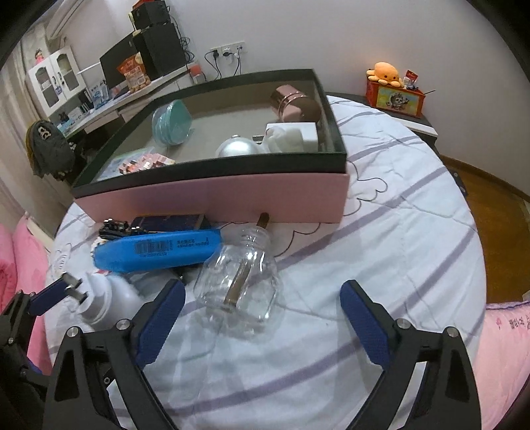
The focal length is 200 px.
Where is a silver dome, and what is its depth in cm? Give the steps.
Position in the image: (237, 147)
Opposite edges: (218, 147), (256, 143)
Span in pixels = √((256 - 218)² + (147 - 143)²) = 38 px
True span ≈ 2.8 cm
Distance = focal length · true span / span in pixels = 200 · 2.8 / 38 = 14.7 cm
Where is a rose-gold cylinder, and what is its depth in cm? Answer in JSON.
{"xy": [296, 104], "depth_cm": 18.1}
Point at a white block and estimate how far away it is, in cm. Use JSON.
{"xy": [298, 135], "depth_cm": 12.3}
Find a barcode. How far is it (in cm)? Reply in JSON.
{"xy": [159, 248], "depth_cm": 12.3}
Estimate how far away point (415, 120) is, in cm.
74.6
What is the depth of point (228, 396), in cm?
8.5
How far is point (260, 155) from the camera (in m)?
0.106
